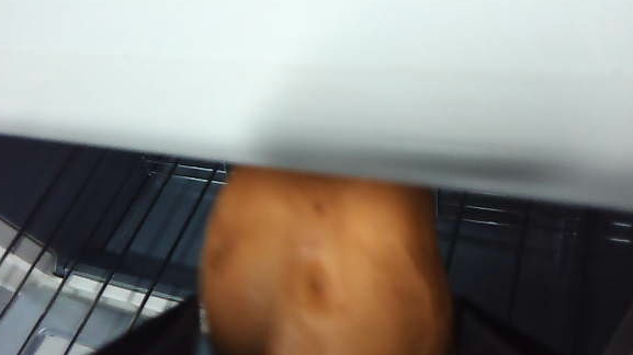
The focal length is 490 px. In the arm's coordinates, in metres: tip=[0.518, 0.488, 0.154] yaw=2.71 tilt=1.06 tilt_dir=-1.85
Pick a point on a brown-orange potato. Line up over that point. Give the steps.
Brown-orange potato: at (325, 300)
Going straight down, the gripper lands at: (333, 306)
Error right in the image ≈ 0.006 m
Error up in the image ≈ -0.016 m
Image right, in the arm's axes = (cos(yaw), sin(yaw)) = (cos(2.71), sin(2.71)) = (-0.908, 0.418)
Image up, in the arm's axes = (-sin(yaw), cos(yaw)) = (-0.418, -0.908)
Move = error right · image right + error up · image up = 0.006 · (-0.908, 0.418) + (-0.016) · (-0.418, -0.908) = (0.001, 0.017) m
Target = tip + move = (0.518, 0.488) + (0.001, 0.017) = (0.519, 0.505) m
Distance to move = √(0.001² + 0.017²) = 0.017 m
Lined up already (within 0.02 m)? 0.017 < 0.02, so yes
